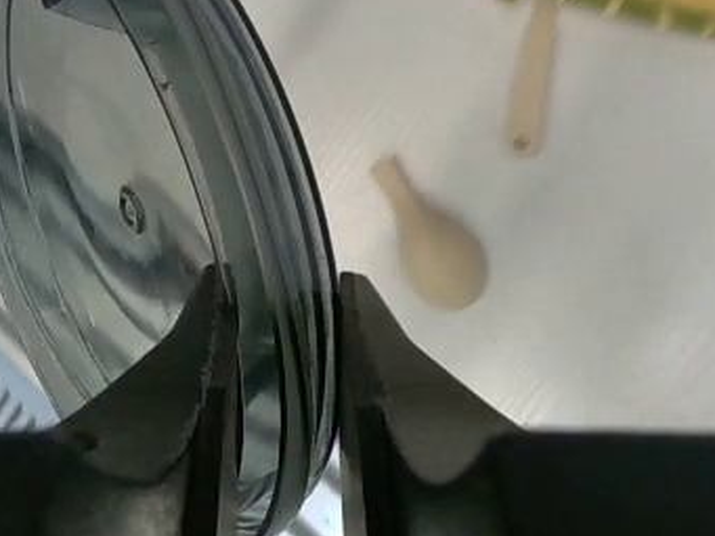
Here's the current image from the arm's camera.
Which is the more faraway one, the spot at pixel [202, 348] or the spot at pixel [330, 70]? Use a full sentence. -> Of the two, the spot at pixel [202, 348] and the spot at pixel [330, 70], the farther is the spot at pixel [330, 70].
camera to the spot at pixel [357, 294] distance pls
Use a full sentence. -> The z-distance from the camera to the spot at pixel [357, 294] is 13.4 centimeters.
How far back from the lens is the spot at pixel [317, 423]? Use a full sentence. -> The camera's distance to the spot at pixel [317, 423] comes out to 12.8 centimeters.
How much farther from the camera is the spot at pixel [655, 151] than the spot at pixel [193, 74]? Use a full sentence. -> Relative to the spot at pixel [193, 74], the spot at pixel [655, 151] is further back by 23.6 centimeters.
